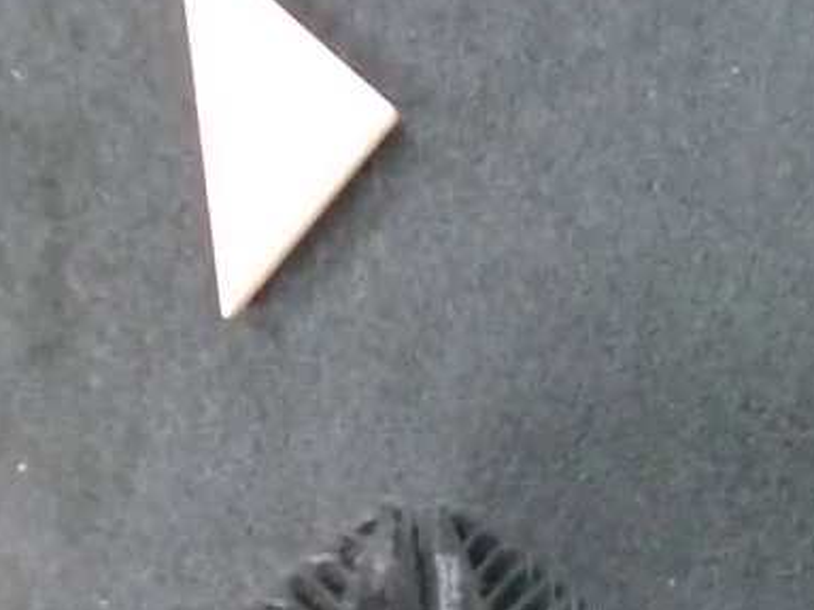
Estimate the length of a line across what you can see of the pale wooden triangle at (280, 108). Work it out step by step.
Actual size ≈ 2.3 cm
Endpoints: (198, 119), (384, 96)
Size in the image = √((384 − 198)² + (119 − 96)²) = 187 px
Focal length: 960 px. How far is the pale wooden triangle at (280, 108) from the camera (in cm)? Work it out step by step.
Distance from the camera = focal length × actual size / size in the image = 960 × 2.3 / 187 = 11.8 cm
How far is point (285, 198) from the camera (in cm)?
12.3
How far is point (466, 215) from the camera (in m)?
0.131
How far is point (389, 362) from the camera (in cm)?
13.4
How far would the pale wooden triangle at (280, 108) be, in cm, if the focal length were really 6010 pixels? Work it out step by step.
Distance from the camera = focal length × actual size / size in the image = 6010 × 2.3 / 187 = 73.9 cm
